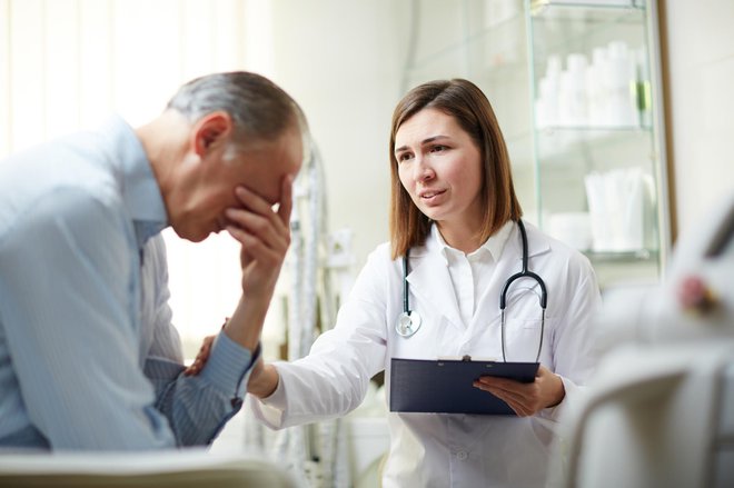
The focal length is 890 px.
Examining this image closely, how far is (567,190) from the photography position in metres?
3.06

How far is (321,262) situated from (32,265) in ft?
7.34

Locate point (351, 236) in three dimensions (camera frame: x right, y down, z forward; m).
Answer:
(-0.05, -0.03, 3.17)

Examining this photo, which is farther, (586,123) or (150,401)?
(586,123)

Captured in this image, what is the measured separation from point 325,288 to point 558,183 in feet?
2.92

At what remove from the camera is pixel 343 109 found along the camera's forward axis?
3621 millimetres

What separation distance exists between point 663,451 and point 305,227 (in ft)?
8.12

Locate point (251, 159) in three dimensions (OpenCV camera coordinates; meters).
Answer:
(-0.15, -0.11, 1.17)

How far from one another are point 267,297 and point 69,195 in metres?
0.39

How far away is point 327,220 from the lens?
3344mm

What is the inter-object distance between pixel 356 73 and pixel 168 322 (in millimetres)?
2426

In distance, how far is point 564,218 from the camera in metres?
3.01

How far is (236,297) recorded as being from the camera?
3.29 meters

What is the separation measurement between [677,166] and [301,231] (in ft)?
4.36

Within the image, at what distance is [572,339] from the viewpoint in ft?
6.25

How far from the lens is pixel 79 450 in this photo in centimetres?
97

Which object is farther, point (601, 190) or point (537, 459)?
point (601, 190)

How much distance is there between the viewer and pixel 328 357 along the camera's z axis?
1.87 metres

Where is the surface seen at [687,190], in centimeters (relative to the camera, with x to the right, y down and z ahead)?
(109, -18, 304)

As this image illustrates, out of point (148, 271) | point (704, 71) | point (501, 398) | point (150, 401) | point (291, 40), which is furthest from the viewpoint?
point (291, 40)

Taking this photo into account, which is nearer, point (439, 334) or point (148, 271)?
point (148, 271)

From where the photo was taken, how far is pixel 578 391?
1.76 metres

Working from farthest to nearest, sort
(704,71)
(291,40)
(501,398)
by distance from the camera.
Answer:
(291,40) > (704,71) > (501,398)
